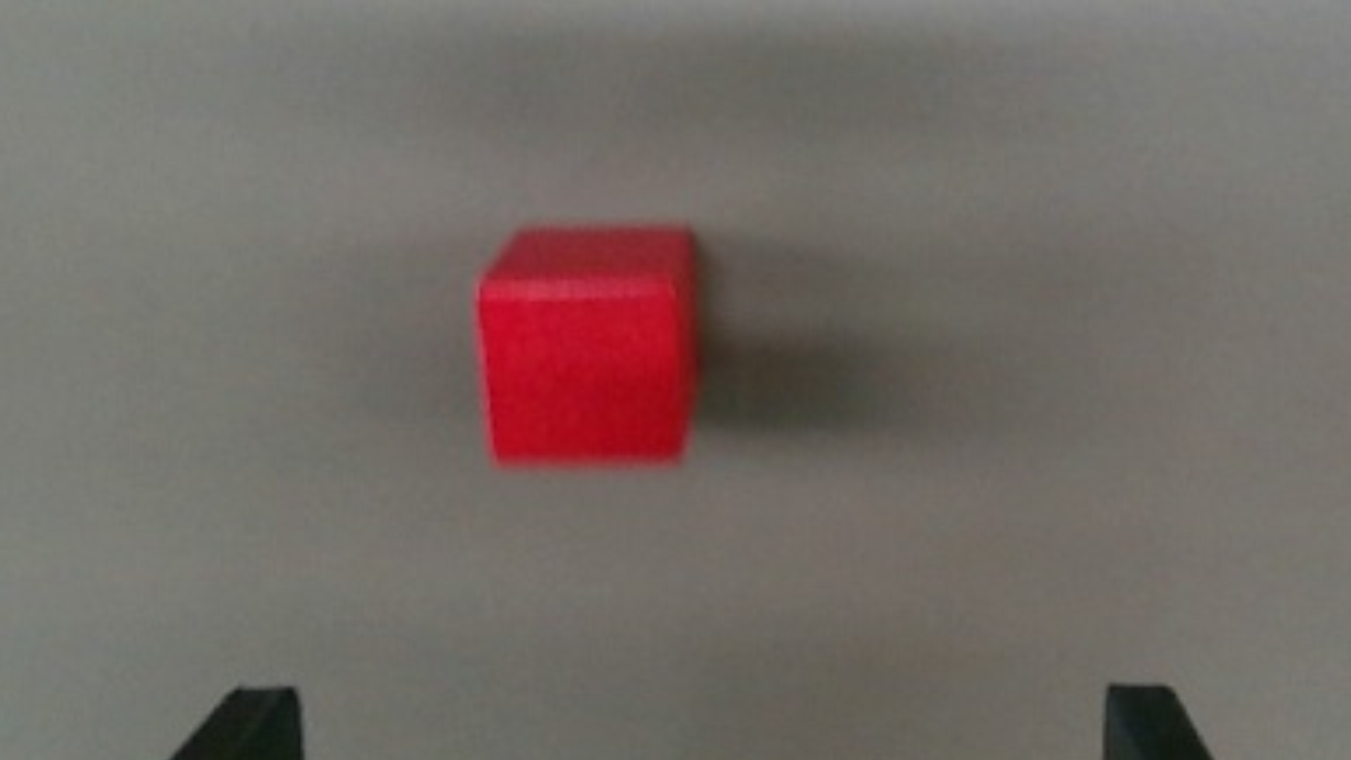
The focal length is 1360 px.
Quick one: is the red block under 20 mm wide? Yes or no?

no

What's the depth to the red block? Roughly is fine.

318 mm

